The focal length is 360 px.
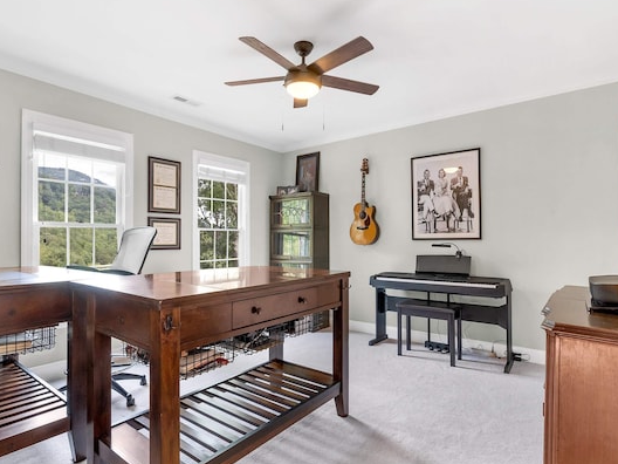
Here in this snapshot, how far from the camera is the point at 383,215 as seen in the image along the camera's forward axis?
450 cm

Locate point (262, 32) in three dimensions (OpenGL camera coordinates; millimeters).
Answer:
(-321, 1362, -2513)

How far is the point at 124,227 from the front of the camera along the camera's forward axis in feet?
11.8

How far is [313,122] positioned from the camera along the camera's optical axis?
172 inches

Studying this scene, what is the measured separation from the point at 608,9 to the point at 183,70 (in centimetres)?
298

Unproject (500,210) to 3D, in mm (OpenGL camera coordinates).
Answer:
(1943, 215, -3783)

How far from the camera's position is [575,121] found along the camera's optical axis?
3433mm

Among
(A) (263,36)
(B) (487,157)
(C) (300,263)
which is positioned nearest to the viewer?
(A) (263,36)

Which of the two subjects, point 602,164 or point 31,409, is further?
point 602,164

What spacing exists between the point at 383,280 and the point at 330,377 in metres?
1.78

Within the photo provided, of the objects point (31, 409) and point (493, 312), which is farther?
point (493, 312)

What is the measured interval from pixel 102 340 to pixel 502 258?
364 centimetres

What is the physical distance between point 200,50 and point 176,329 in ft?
7.53

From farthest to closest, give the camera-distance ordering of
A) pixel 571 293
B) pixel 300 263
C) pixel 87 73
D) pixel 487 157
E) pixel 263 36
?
pixel 300 263 → pixel 487 157 → pixel 87 73 → pixel 263 36 → pixel 571 293

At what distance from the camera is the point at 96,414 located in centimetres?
154

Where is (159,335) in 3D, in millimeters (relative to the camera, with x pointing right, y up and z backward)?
(-513, -356, -1206)

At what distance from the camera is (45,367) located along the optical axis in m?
2.94

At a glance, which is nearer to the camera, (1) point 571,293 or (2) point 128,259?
(1) point 571,293

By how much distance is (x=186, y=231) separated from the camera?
416 centimetres

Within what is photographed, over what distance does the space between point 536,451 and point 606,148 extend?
8.84 feet

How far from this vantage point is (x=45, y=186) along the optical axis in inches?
123

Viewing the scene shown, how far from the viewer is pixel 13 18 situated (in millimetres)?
2291

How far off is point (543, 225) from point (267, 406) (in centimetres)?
311
